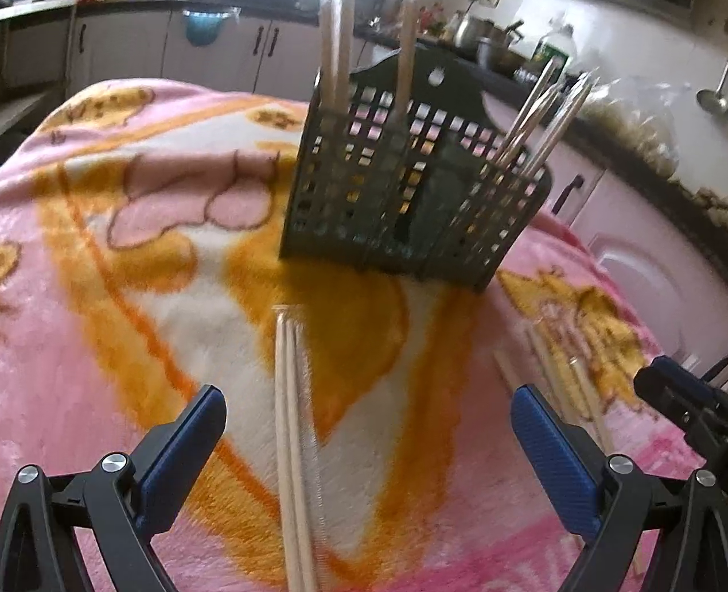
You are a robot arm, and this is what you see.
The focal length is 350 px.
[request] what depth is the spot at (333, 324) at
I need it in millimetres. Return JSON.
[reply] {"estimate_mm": 212}
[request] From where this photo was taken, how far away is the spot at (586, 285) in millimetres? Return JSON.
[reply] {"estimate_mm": 377}
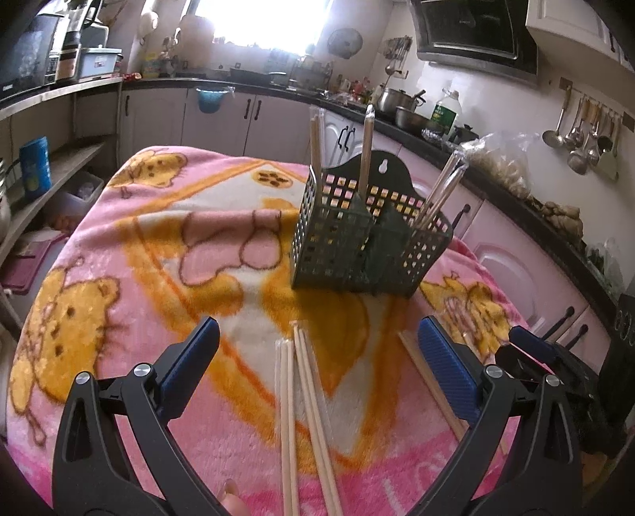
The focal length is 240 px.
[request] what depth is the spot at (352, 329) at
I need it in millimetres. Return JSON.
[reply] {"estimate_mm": 255}
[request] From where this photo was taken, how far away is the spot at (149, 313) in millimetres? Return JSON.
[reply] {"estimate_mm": 191}
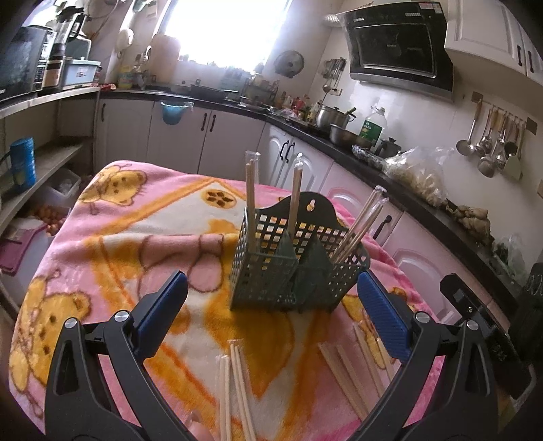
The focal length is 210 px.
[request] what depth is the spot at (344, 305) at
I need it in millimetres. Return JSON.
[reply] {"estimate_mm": 334}
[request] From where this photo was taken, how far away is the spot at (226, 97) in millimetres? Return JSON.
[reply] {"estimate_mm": 1488}
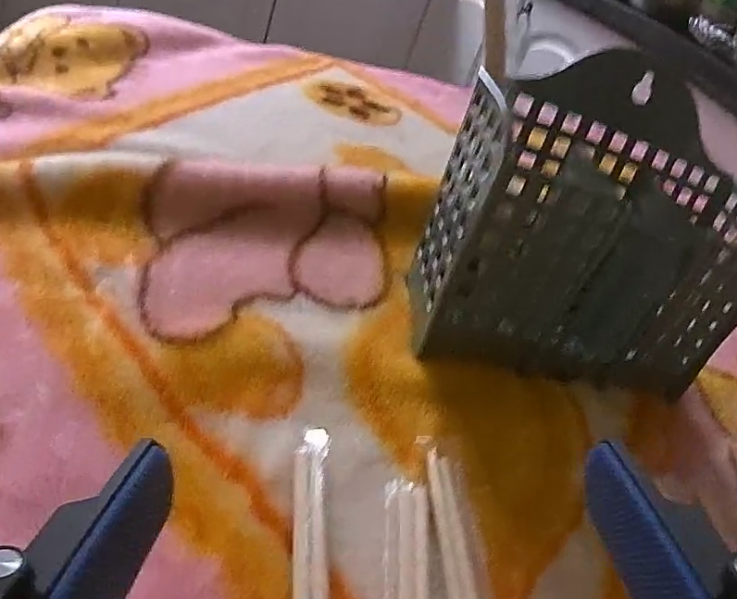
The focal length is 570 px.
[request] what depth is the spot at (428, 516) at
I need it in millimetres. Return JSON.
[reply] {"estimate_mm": 203}
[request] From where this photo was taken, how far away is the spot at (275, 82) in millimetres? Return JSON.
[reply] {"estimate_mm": 482}
